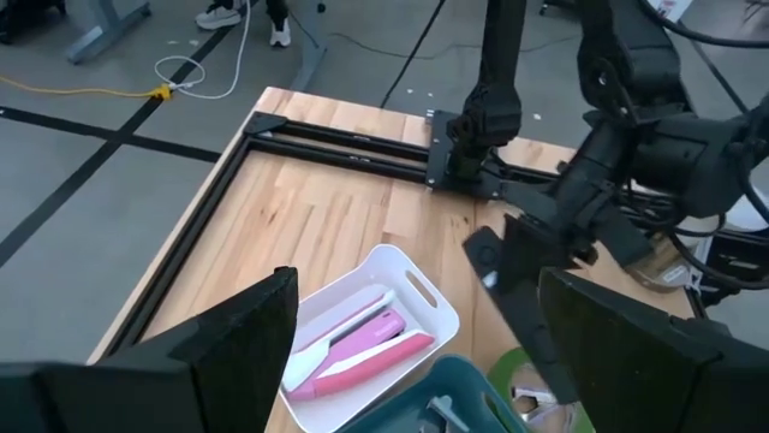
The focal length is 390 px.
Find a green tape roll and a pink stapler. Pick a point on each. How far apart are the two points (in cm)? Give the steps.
Green tape roll: at (513, 360), depth: about 46.7 cm
Pink stapler: at (373, 349), depth: about 44.0 cm
Offset in the image plane: about 17.0 cm
Depth offset = 46.7 - 44.0 = 2.7 cm
Total distance = sqrt(offset in the image plane^2 + depth offset^2) = sqrt(17.0^2 + 2.7^2) = 17.2 cm
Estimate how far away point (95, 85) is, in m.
2.05
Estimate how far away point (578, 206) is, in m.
0.35
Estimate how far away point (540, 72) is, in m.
2.78
